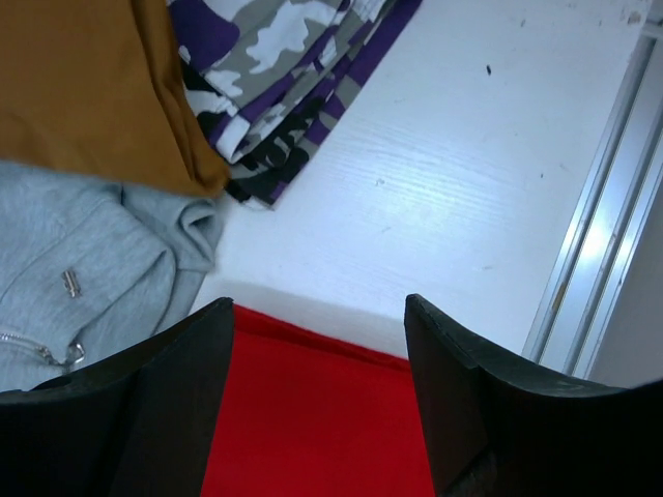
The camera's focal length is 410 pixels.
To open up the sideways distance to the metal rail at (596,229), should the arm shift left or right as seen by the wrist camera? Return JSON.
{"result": "left"}
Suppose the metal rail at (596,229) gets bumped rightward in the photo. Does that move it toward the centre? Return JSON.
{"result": "no"}
